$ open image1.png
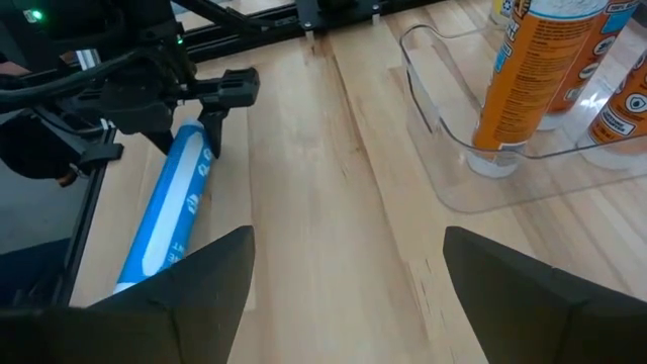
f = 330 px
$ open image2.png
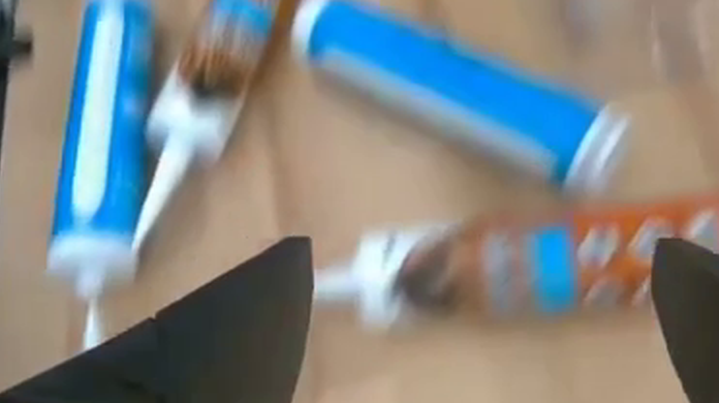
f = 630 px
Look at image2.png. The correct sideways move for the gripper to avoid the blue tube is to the left.
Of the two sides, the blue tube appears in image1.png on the left.
